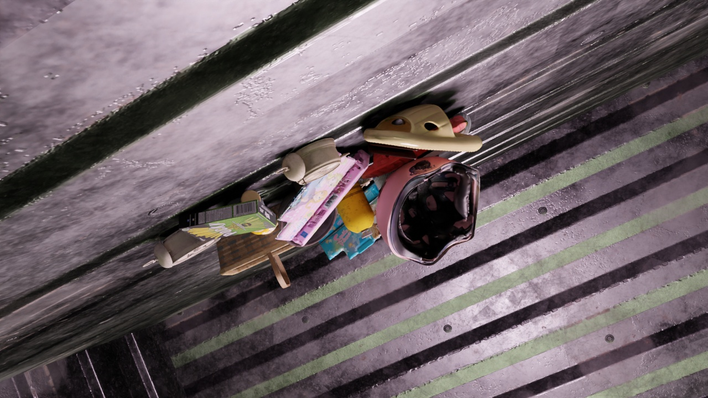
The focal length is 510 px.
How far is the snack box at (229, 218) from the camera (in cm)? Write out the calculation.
Endpoints: (181, 228), (274, 213)
Actual size: about 16.8 cm
Size in the image = sqrt((274 - 181)^2 + (228 - 213)^2) = 94 px
Depth = focal length * actual size / size in the image = 510 * 16.8 / 94 = 91.1 cm
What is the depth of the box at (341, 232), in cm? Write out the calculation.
Endpoints: (378, 188), (322, 248)
Actual size: about 22.1 cm
Size in the image = sqrt((378 - 322)^2 + (248 - 188)^2) = 82 px
Depth = focal length * actual size / size in the image = 510 * 22.1 / 82 = 137.5 cm
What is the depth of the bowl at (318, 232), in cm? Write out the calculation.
Endpoints: (278, 211), (336, 211)
Actual size: about 13.2 cm
Size in the image = 336 - 278 = 58 px
Depth = focal length * actual size / size in the image = 510 * 13.2 / 58 = 116.1 cm
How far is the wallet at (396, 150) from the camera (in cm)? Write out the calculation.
Endpoints: (368, 147), (418, 155)
Actual size: about 9.4 cm
Size in the image = sqrt((418 - 368)^2 + (155 - 147)^2) = 51 px
Depth = focal length * actual size / size in the image = 510 * 9.4 / 51 = 94.0 cm
